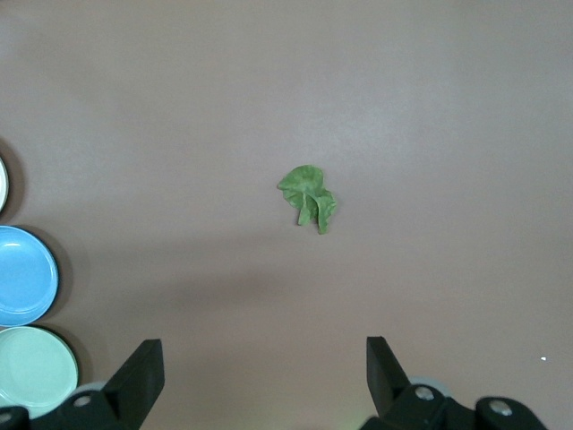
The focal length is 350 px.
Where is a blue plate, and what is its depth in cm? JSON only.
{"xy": [29, 269], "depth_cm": 66.7}
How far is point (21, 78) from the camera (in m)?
0.638
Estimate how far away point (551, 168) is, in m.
0.626
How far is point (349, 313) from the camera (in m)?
0.669
